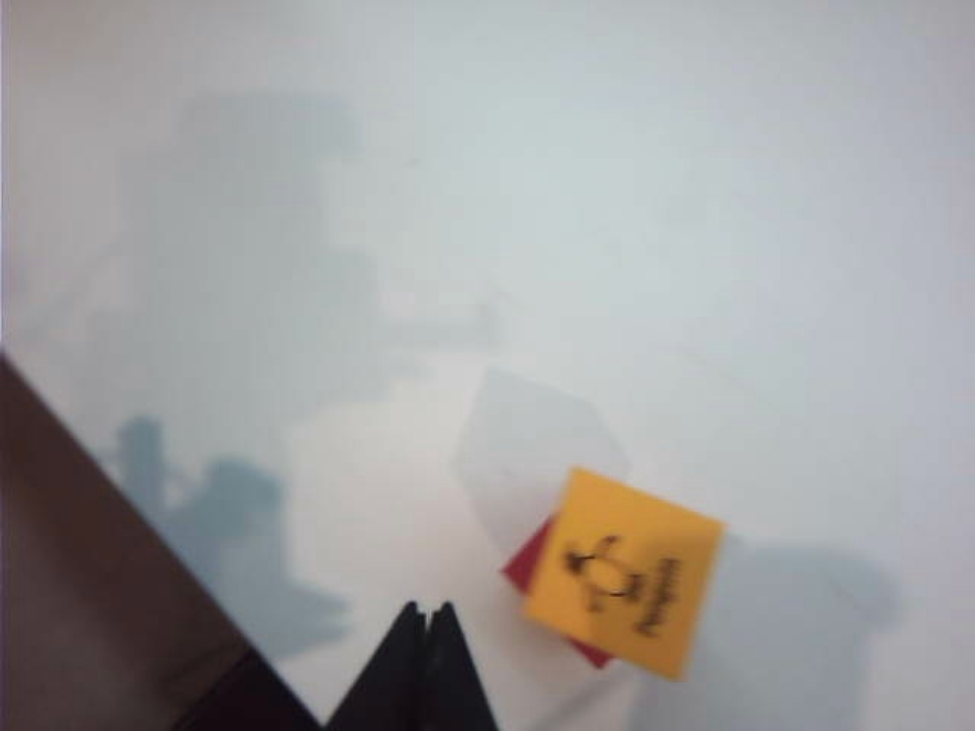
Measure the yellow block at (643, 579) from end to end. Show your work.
Real size: about 4.7 cm
Edge pixels: (546, 543), (700, 601)
Apparent size = sqrt((700 - 546)^2 + (601 - 543)^2) = 165 px
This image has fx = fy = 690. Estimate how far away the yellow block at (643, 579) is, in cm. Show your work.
Distance = focal length * real size / apparent size = 690 * 4.7 / 165 = 19.7 cm
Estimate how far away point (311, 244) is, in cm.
34.9
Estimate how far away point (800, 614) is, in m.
0.284
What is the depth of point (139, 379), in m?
0.348
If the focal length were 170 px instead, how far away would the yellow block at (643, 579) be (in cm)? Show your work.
Distance = focal length * real size / apparent size = 170 * 4.7 / 165 = 4.8 cm
